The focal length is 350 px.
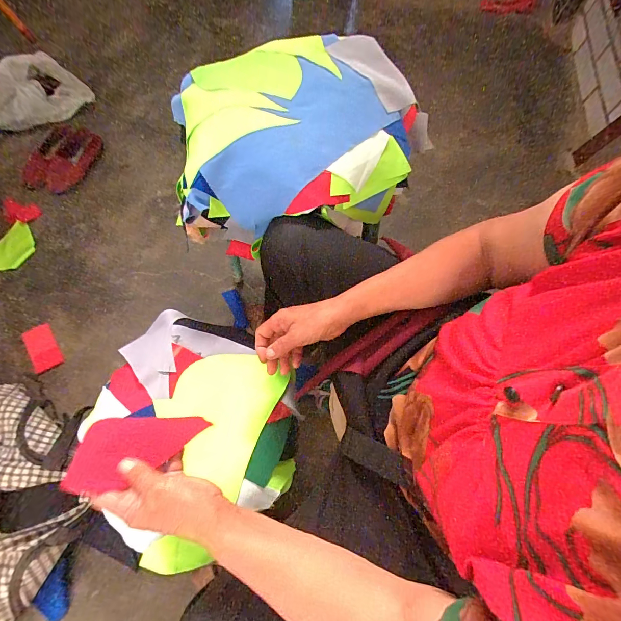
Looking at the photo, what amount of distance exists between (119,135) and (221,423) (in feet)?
3.815

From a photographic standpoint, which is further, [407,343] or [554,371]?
[407,343]

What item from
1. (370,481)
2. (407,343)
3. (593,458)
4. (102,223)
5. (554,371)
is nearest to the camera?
(593,458)

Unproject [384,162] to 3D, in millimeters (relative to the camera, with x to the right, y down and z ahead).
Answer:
(115, -230, 536)

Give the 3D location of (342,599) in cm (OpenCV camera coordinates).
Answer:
(2.8, 25.3, 30.2)

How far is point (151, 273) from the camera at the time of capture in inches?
40.12

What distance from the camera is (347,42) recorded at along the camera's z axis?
639 mm

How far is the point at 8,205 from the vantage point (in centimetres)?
108.7

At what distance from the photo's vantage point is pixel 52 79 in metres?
1.270

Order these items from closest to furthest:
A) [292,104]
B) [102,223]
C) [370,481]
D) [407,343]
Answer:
[370,481]
[407,343]
[292,104]
[102,223]

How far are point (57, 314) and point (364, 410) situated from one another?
939mm

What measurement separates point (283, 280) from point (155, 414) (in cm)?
29.2

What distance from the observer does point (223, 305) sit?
994 millimetres

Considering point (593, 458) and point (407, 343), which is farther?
point (407, 343)

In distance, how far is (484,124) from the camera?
114.1 cm

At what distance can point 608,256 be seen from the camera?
8.77 inches

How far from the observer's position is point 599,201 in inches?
10.20

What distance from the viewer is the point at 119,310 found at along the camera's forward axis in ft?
3.229

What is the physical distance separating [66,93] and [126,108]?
7.93 inches

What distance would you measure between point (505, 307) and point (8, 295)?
4.048 feet

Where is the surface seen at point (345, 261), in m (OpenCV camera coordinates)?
(0.055, -0.077, 0.543)

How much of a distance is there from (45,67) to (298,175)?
4.534ft

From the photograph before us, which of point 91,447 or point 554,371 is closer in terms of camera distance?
point 554,371
